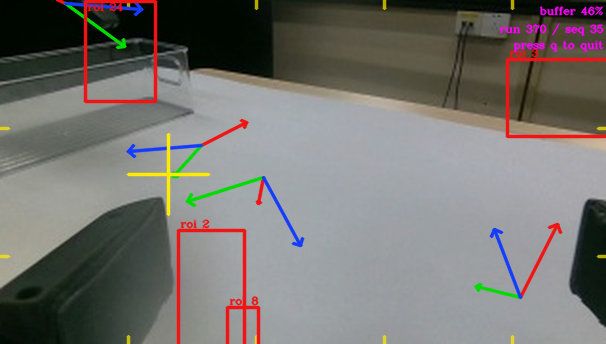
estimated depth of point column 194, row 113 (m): 0.487
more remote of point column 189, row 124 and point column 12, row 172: point column 189, row 124
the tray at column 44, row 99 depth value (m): 0.362
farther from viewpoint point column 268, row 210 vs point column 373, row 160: point column 373, row 160
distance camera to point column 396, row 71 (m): 1.604
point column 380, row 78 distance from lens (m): 1.655
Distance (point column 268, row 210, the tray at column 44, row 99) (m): 0.222
